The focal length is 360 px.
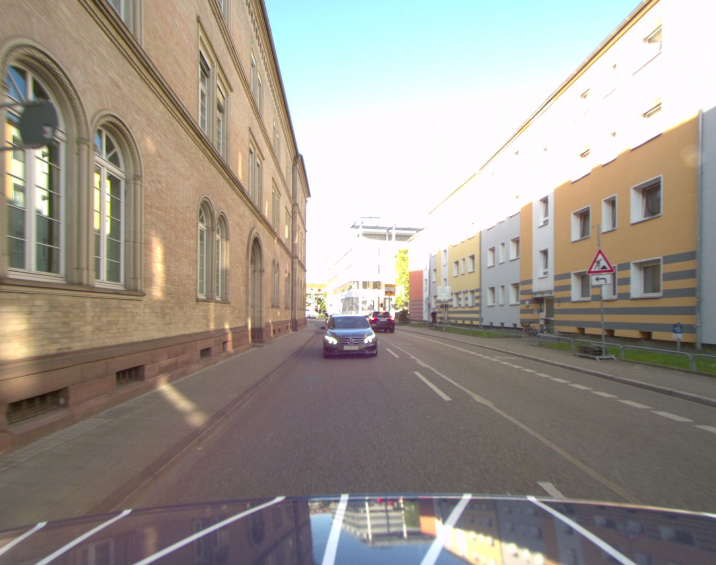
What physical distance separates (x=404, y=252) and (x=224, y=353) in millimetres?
64765

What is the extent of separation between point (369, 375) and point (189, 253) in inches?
213

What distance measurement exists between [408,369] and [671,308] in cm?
913

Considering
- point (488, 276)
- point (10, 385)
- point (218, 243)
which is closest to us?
point (10, 385)

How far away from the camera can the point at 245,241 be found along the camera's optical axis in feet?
45.9

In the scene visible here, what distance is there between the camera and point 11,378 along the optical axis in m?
3.70

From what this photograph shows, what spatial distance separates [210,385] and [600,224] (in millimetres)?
16073

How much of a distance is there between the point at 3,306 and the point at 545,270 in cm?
2129

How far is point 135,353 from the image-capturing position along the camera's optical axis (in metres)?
6.10

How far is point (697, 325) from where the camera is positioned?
36.9 feet

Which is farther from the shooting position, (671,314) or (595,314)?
(595,314)

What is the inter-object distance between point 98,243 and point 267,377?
15.4ft

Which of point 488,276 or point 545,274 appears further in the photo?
point 488,276

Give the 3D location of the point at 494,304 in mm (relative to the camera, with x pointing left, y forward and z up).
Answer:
(-9657, 26232, -1677)

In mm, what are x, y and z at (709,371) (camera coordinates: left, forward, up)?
(-8439, 8906, -2190)

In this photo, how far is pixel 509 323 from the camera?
2308cm

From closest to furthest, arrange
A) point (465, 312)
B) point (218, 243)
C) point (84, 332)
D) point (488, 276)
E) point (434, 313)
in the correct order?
point (84, 332) → point (218, 243) → point (488, 276) → point (465, 312) → point (434, 313)

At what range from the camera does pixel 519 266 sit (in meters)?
22.2

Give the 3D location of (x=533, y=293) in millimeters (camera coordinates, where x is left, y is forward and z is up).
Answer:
(-9655, 20508, -659)

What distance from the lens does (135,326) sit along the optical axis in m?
6.15

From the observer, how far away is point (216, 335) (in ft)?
33.9

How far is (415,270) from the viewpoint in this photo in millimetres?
52264

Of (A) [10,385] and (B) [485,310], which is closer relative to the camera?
(A) [10,385]
